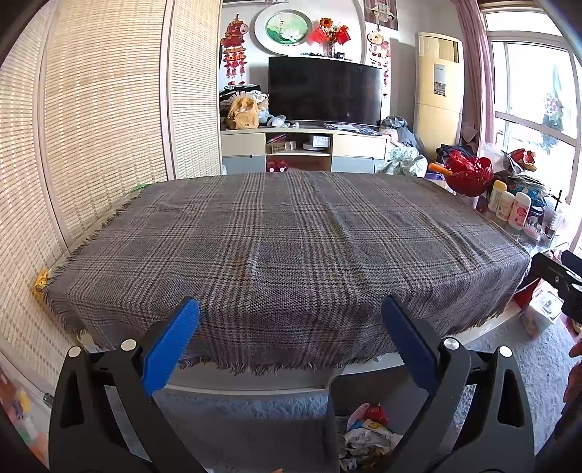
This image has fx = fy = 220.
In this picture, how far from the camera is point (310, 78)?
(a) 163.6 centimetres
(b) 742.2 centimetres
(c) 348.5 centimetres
(a)

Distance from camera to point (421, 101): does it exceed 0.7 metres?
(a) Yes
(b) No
(a)

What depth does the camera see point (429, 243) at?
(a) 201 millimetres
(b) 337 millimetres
(b)

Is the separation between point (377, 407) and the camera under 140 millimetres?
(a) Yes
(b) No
(b)

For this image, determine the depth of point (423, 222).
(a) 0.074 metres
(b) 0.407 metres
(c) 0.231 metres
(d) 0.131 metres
(b)

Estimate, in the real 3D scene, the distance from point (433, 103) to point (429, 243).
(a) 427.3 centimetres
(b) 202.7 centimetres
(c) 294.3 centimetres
(b)

